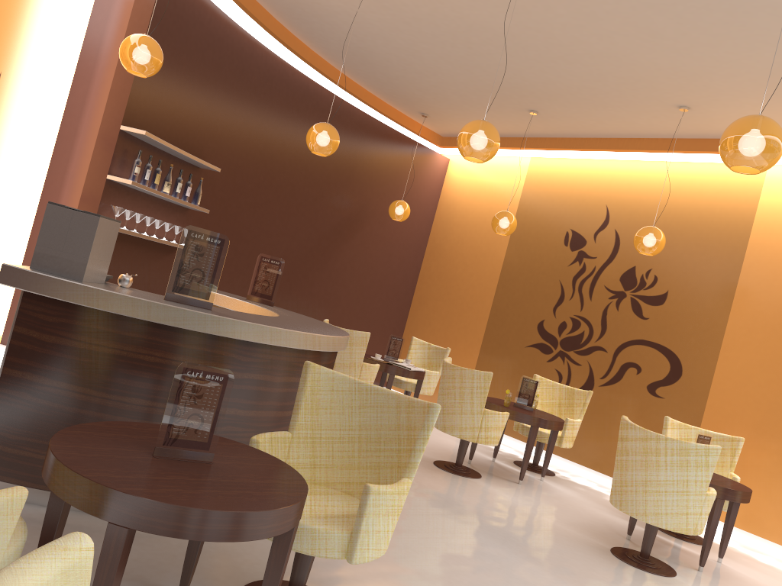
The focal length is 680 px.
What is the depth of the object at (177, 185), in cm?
666.3
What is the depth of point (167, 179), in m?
6.47
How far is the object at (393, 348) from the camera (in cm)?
838.8
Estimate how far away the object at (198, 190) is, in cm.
697.8
